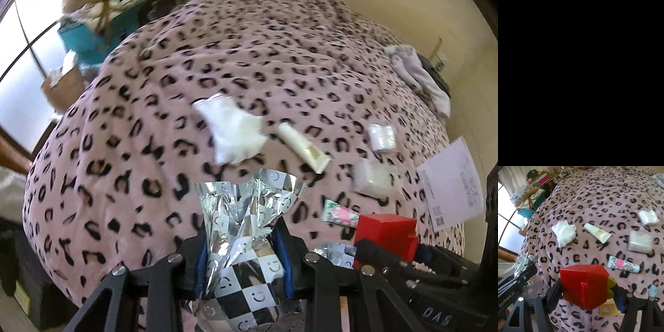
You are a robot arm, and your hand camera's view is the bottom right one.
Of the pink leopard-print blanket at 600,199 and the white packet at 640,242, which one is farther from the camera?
the pink leopard-print blanket
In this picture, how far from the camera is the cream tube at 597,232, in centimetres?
27.3 cm
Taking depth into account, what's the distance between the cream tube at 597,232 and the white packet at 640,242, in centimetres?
14.9 cm
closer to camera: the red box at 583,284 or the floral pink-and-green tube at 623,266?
the red box
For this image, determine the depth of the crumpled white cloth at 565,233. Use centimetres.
28.2 cm
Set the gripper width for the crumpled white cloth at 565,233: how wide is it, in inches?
3.3 in
